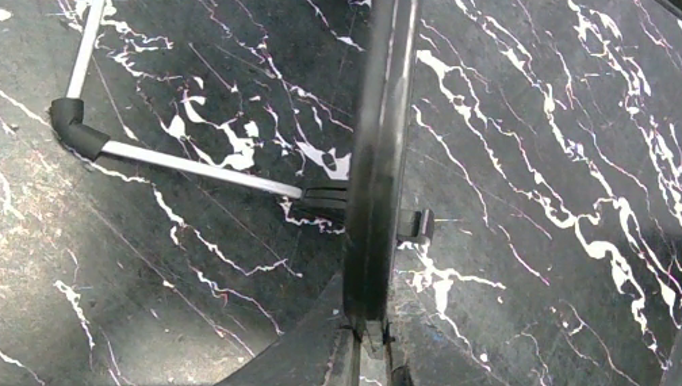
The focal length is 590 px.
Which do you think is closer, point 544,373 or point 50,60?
point 50,60

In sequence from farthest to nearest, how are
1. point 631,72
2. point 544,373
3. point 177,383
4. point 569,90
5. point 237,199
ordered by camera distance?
point 631,72, point 569,90, point 544,373, point 237,199, point 177,383

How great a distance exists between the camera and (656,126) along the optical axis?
1.495 feet

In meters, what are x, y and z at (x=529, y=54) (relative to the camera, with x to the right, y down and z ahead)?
(0.127, -0.093, 0.388)

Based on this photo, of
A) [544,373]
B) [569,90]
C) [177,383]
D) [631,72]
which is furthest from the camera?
[631,72]

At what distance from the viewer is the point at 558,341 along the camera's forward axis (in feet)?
1.143

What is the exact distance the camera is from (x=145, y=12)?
10.18 inches

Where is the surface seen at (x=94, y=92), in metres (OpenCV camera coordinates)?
(-0.097, -0.040, 0.240)

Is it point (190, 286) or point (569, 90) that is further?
point (569, 90)

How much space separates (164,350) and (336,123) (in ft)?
0.439

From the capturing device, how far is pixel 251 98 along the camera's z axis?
0.275 meters

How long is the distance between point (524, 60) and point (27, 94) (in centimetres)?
29.1

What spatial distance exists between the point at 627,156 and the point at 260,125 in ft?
0.964

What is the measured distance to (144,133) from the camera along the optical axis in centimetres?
24.7

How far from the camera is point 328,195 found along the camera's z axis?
28.2cm

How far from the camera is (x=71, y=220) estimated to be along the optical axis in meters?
0.226

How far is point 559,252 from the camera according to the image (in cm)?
36.4

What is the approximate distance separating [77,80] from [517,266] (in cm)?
24.9

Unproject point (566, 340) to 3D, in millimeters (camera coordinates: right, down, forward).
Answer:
(141, 92, 353)

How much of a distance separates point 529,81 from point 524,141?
0.143 ft

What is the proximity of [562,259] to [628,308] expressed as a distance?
0.074 m

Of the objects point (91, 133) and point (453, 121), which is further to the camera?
point (453, 121)

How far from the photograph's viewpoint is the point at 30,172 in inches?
8.77
